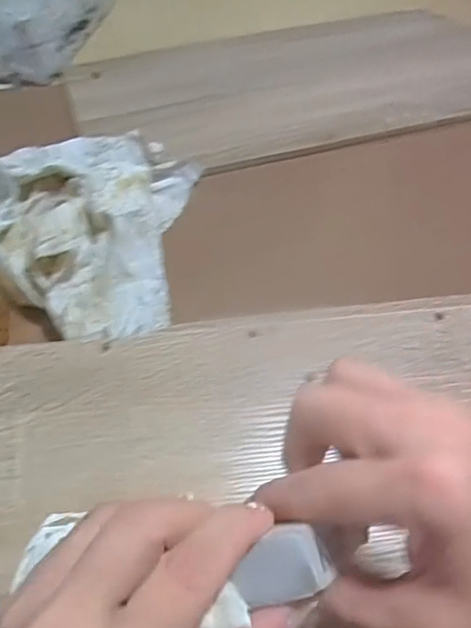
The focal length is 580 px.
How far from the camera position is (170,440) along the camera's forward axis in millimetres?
343

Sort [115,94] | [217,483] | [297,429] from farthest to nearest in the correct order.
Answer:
1. [115,94]
2. [217,483]
3. [297,429]

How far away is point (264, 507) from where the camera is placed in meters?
0.212

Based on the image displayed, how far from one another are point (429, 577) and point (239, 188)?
666mm

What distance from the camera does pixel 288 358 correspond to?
375 mm

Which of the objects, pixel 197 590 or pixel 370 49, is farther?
pixel 370 49

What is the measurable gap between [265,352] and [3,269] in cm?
32.4

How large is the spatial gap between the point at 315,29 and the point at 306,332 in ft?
2.156

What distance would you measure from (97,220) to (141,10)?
0.438 m

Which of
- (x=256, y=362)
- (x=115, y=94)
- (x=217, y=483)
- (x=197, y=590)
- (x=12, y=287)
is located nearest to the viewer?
(x=197, y=590)

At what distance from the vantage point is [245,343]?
382 mm

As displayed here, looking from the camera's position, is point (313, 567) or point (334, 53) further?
point (334, 53)

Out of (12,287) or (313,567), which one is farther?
(12,287)

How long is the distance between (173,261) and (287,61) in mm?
339

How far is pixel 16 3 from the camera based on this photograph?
723 millimetres

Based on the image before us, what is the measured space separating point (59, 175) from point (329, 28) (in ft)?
1.609

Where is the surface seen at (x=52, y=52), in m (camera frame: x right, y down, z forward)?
(-0.237, -0.337, 0.761)

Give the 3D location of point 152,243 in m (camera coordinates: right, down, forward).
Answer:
(-0.088, -0.074, 0.616)

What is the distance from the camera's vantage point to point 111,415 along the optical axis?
0.350 metres

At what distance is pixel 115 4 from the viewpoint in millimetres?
850

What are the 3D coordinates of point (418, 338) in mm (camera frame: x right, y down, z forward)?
(119, 17, 380)

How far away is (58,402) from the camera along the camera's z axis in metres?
0.352

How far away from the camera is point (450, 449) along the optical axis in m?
0.182
